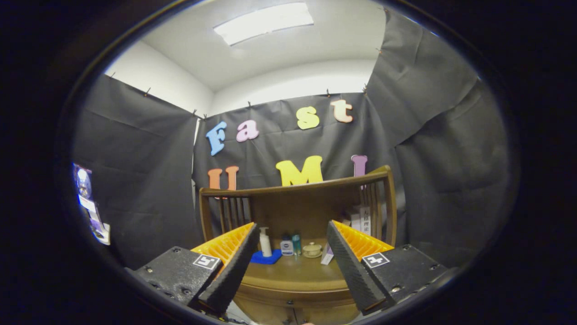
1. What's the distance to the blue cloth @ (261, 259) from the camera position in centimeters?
The depth is 48.8 centimetres.
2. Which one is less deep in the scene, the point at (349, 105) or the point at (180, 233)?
The point at (180, 233) is in front.
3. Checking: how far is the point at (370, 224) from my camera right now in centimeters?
It's about 39.8 centimetres away.
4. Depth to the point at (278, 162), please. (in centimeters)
It's roughly 110.0 centimetres from the lens.
